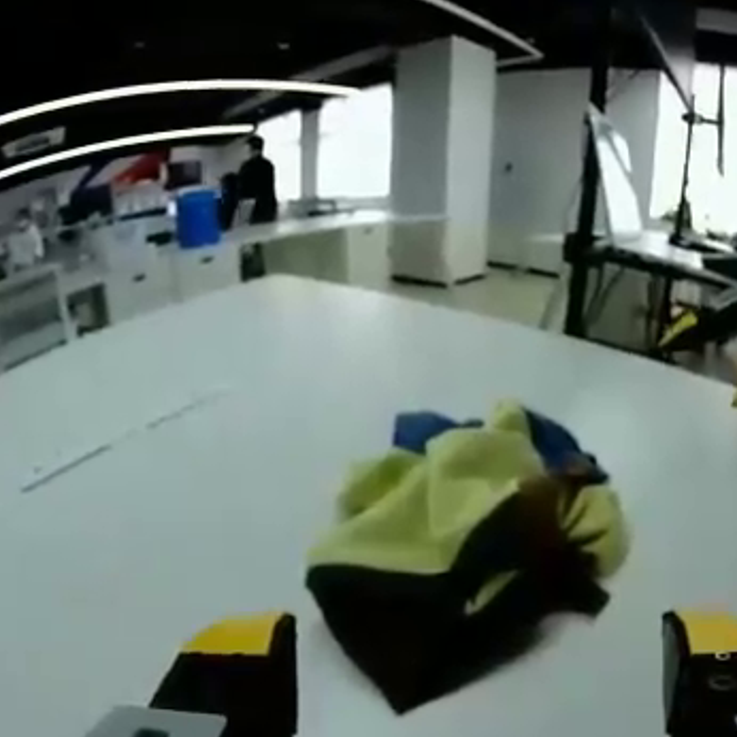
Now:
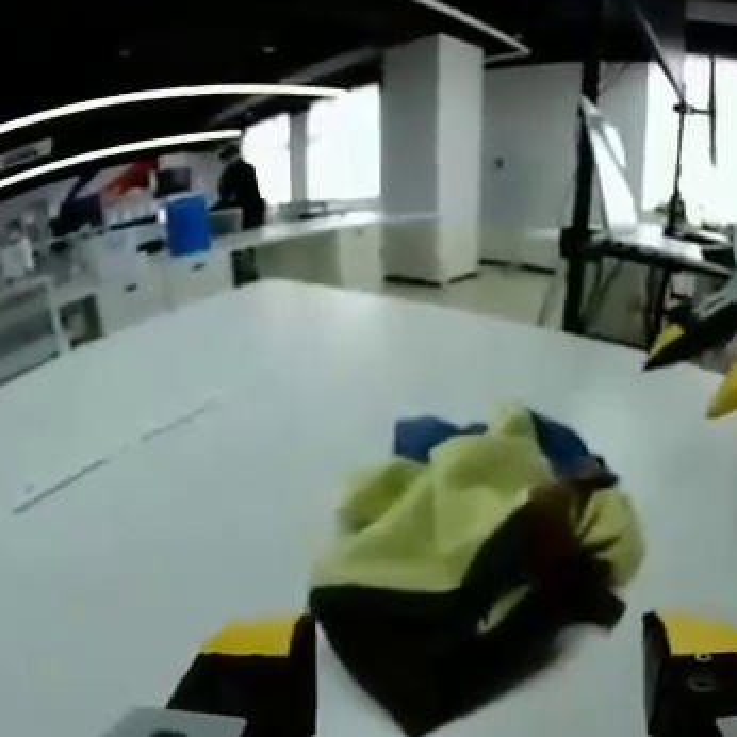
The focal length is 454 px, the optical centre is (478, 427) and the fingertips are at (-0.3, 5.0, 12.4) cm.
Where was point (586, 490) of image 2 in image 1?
[575, 486]
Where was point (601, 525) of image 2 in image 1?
[588, 519]
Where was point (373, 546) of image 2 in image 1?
[369, 530]
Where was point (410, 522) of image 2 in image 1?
[404, 509]
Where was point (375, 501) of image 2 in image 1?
[373, 489]
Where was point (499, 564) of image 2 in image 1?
[487, 550]
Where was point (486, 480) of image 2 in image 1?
[479, 471]
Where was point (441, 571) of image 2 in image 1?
[434, 556]
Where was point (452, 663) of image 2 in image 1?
[438, 641]
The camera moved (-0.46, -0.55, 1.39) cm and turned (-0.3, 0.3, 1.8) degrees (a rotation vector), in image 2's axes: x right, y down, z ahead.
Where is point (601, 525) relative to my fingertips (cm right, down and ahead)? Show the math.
In image 1: (588, 519)
Lens distortion: small
Without the rotation = (588, 519) rotated by (0.3, -0.3, -1.8) degrees = (588, 513)
Disparity in x = 588 - 601 = -13 px
Pixels from centre = 588 - 478 = 110 px
Depth = (focal length · move right - pixels from centre · move ahead) / disparity = (454 · (-0.46) - 110 · 1.39) / (-13) = (-208.84 - 152.9) / (-13) = -361.74 / (-13) = 27.8 cm
Right of the camera ≈ 7.9 cm
Down from the camera ≈ 6.2 cm
Offset = (right, down, depth) - fingertips = (7.9, 6.2, 27.8) - (-0.3, 5.0, 12.4) = (8.2, 1.2, 15.4) cm
Between the fingers? no
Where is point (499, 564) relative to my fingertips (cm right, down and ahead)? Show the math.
In image 1: (487, 550)
Lens distortion: too large to triangulate
Estimated depth ≈ 22.5 cm
Right of the camera ≈ 1.1 cm
Down from the camera ≈ 7.0 cm
Offset = (right, down, depth) - fingertips = (1.1, 7.0, 22.5) - (-0.3, 5.0, 12.4) = (1.4, 2.0, 10.1) cm
Between the fingers? no
